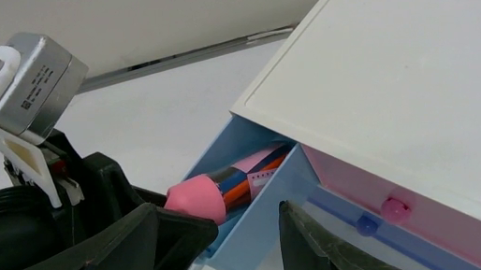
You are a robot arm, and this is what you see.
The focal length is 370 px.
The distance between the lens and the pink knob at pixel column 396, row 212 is 25.4 cm.
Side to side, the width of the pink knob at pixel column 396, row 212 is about 1.9 cm.
